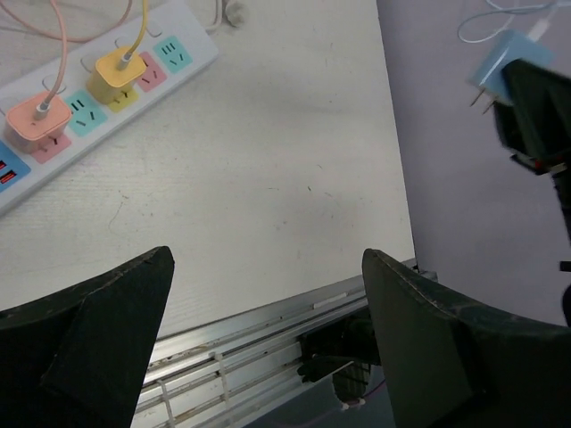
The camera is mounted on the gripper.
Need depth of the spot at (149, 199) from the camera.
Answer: roughly 0.388 m
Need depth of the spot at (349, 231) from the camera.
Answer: roughly 0.590 m
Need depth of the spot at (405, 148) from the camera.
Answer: roughly 0.742 m
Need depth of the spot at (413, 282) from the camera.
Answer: roughly 0.102 m
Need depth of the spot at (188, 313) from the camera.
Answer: roughly 0.402 m
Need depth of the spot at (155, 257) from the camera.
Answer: roughly 0.133 m
